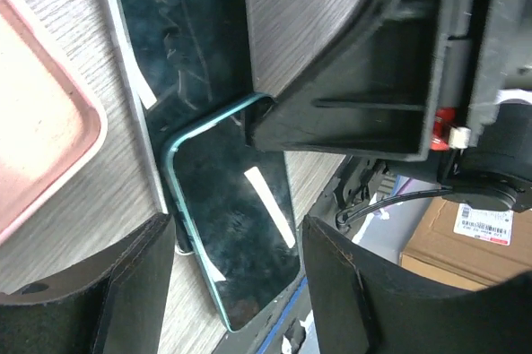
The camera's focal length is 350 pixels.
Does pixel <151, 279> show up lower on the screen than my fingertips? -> Yes.
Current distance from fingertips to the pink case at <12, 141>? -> The fingertips are 88 mm from the pink case at <12, 141>.
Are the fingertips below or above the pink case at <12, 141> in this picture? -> In the picture, the fingertips are below the pink case at <12, 141>.
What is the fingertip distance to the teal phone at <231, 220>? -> Something like 51 mm.
